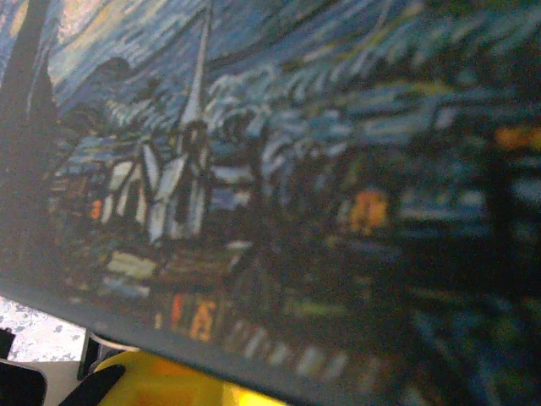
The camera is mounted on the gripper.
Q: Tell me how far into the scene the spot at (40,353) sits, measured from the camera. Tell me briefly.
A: Somewhere near 53.6 cm.
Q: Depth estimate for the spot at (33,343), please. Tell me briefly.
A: Somewhere near 52.9 cm.
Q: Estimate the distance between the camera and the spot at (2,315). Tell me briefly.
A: Approximately 50.2 cm.
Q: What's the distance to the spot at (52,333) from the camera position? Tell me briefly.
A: Somewhere near 54.8 cm.
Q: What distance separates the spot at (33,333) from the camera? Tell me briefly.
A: It's 52.9 cm away.
